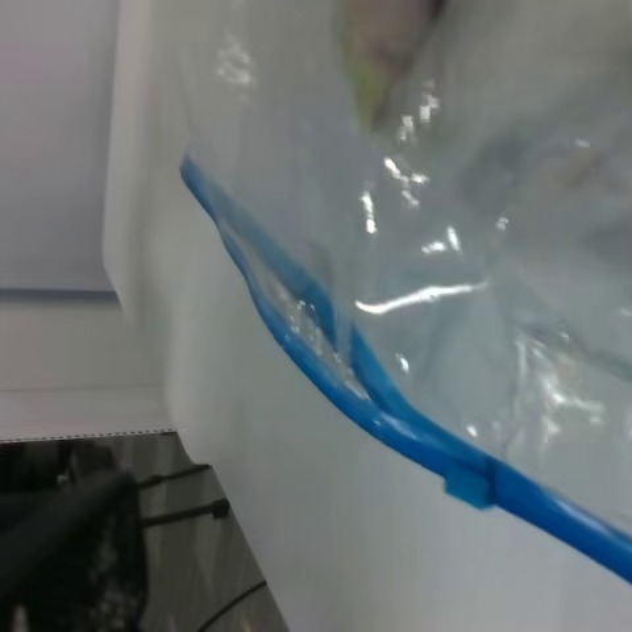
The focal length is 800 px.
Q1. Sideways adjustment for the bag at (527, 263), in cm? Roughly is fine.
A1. right by 3 centimetres

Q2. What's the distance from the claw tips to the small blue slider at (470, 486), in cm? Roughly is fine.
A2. around 4 centimetres

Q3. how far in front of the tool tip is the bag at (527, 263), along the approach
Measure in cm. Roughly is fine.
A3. around 11 centimetres

